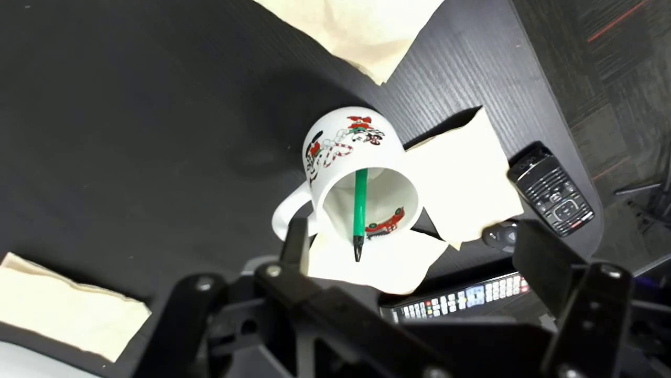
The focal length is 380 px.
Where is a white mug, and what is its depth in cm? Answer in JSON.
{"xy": [353, 143], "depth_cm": 31.4}
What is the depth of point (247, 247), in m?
0.459
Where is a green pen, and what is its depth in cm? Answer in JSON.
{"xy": [359, 229], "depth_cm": 33.3}
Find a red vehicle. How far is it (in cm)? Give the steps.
Pixel: (380, 229)
Edges: (366, 236), (404, 214)
Span in pixels = √((404 - 366)² + (236 - 214)²) = 44 px
Real span ≈ 3.9 cm
Distance from the camera = focal length · real span / span in pixels = 380 · 3.9 / 44 = 33.7 cm
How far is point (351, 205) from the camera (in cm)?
38.9
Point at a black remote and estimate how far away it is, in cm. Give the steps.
Pixel: (541, 180)
Edges: (531, 206), (569, 177)
Span in pixels = √((569 - 531)² + (206 - 177)²) = 48 px
Real span ≈ 5.3 cm
Distance from the camera = focal length · real span / span in pixels = 380 · 5.3 / 48 = 42.0 cm
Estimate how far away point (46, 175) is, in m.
0.373
